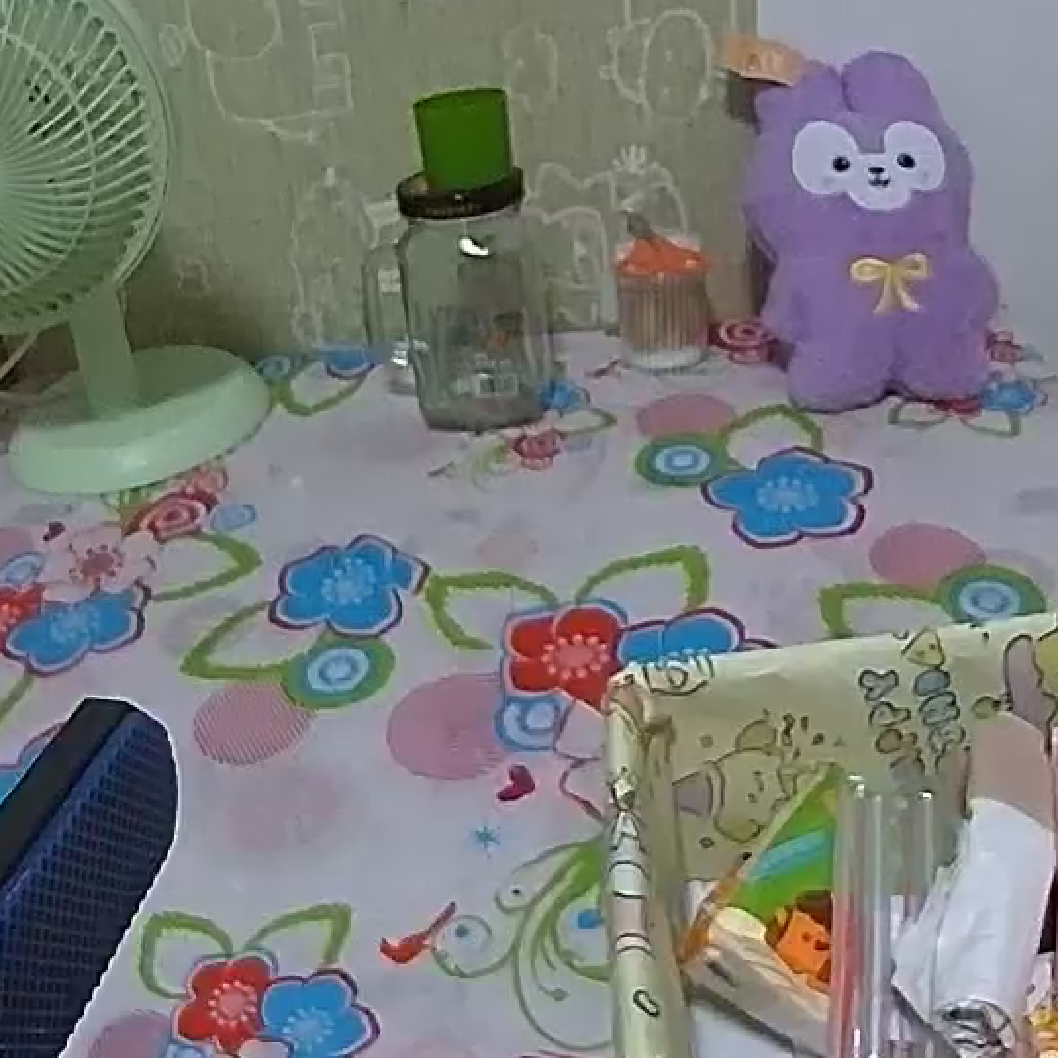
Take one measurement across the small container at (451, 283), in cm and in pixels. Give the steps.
Actual span ~ 18.6 cm
Opposite edges: (427, 98), (472, 430)
Span in pixels = sqrt((472 - 427)**2 + (430 - 98)**2) = 335 px
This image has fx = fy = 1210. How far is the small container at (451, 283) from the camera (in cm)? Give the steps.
Distance from the camera = focal length * actual span / span in pixels = 1210 * 18.6 / 335 = 67.2 cm
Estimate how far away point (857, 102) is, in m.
0.71
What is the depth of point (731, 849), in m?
0.35
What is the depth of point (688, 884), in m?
0.35
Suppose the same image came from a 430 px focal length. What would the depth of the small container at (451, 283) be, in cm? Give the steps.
Distance from the camera = focal length * actual span / span in pixels = 430 * 18.6 / 335 = 23.9 cm
